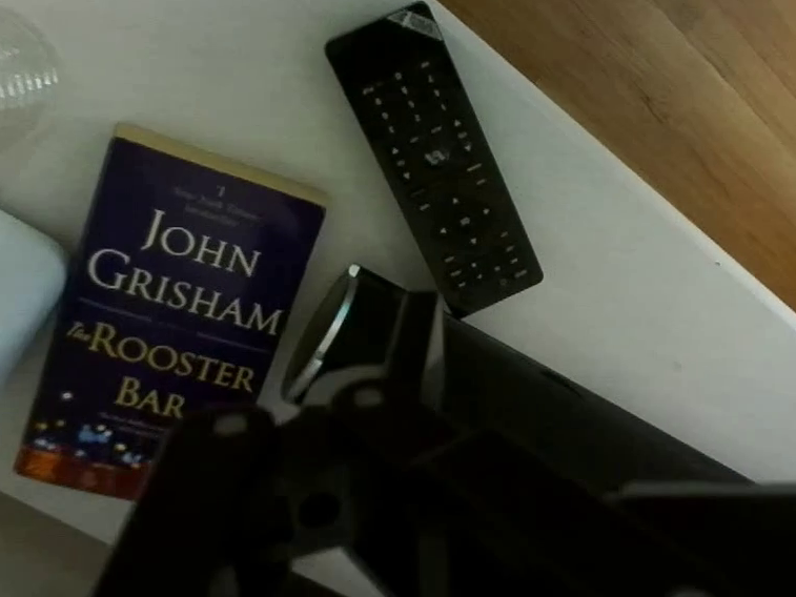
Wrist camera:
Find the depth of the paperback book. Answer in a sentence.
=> The depth is 38.6 centimeters.
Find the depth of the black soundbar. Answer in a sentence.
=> The depth is 41.6 centimeters.
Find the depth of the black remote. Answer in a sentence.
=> The depth is 38.9 centimeters.
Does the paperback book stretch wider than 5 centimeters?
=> yes
